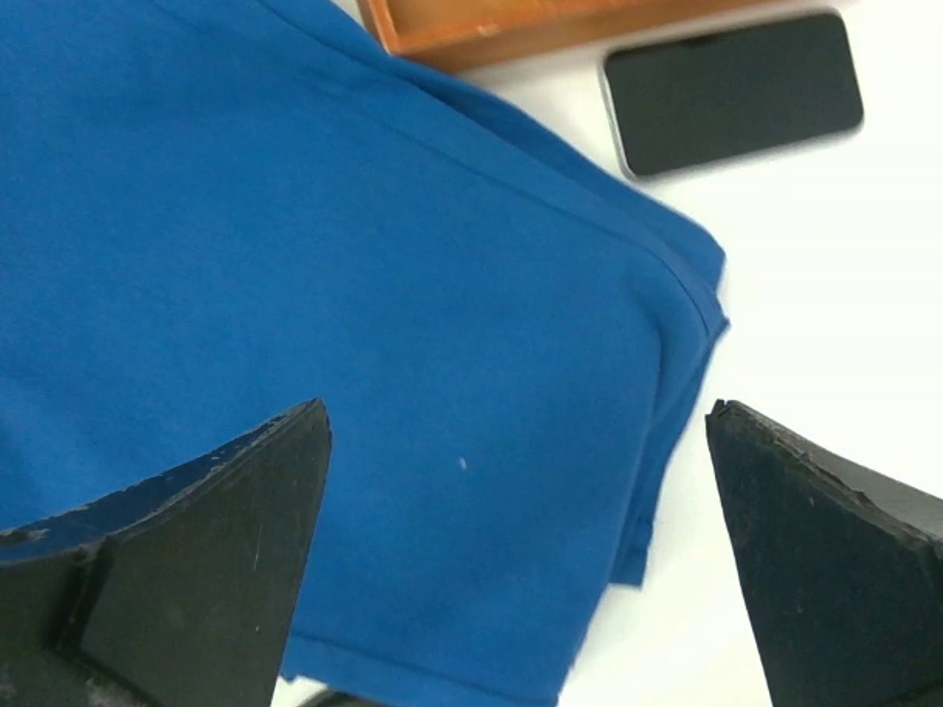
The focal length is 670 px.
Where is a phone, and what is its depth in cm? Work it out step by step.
Position in the image: (728, 95)
Edge pixels: (719, 33), (746, 153)
Apparent size = sqrt((746 - 719)^2 + (153 - 33)^2) = 123 px
True size: about 6.5 cm
Distance from the camera = focal length * true size / apparent size = 670 * 6.5 / 123 = 35.4 cm
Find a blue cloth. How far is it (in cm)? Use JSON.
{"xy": [230, 220], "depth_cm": 27.9}
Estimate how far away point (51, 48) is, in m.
0.27
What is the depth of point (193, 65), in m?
0.27
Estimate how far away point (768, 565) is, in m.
0.11
